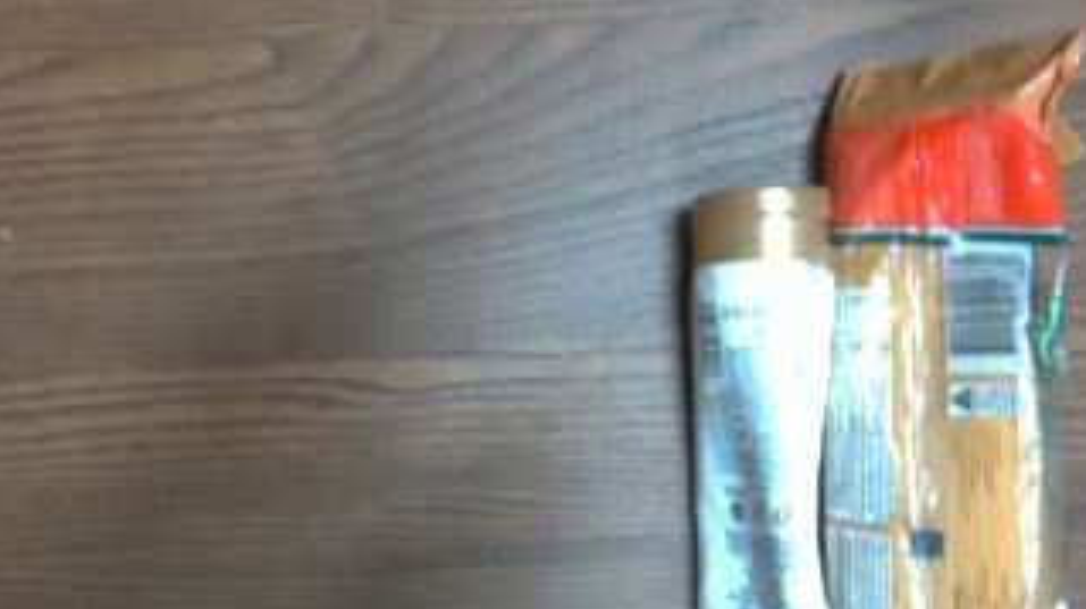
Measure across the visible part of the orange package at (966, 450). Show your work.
Actual size: about 7.2 cm
Edge pixels: (825, 449), (1053, 451)
Apparent size = sqrt((1053 - 825)^2 + (451 - 449)^2) = 228 px
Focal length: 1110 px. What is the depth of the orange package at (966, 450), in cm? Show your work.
Depth = focal length * actual size / apparent size = 1110 * 7.2 / 228 = 35.1 cm
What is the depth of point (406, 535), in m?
0.41
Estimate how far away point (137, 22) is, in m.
0.43
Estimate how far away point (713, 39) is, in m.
0.42
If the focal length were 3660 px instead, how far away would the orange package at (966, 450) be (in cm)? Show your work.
Depth = focal length * actual size / apparent size = 3660 * 7.2 / 228 = 115.6 cm
